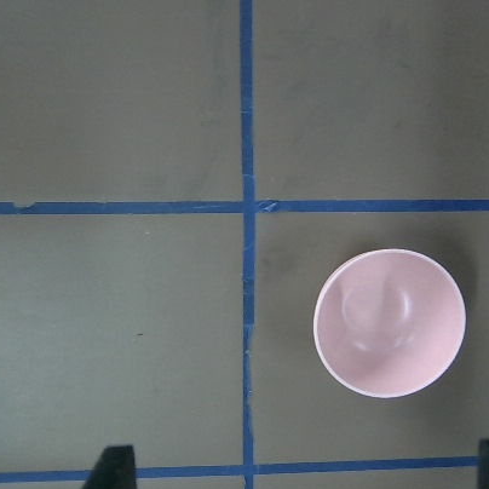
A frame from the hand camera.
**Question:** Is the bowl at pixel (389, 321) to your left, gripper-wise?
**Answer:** Nope.

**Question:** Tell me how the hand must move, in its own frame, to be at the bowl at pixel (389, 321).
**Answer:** 9.5 cm right, then 3.4 cm down, then 32.1 cm forward.

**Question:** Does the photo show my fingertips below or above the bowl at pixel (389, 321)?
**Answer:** Below.

